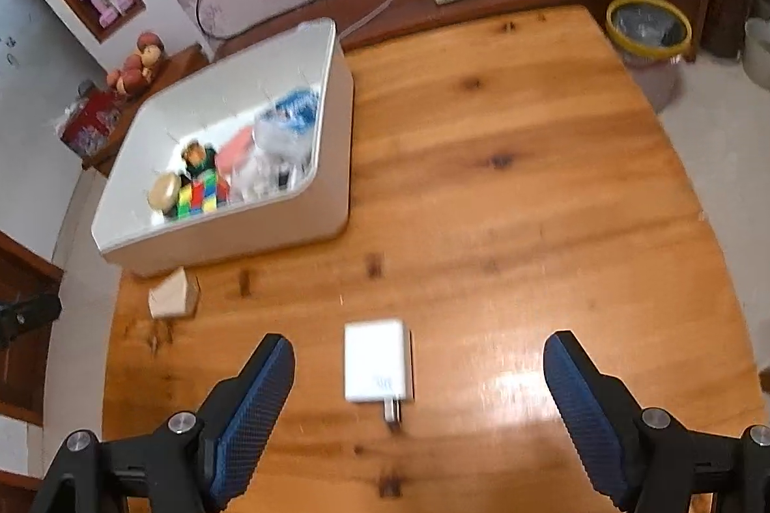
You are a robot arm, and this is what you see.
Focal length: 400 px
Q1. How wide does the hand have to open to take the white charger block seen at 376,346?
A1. Approx. 4.6 cm.

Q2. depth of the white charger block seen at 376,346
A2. Approx. 26.3 cm.

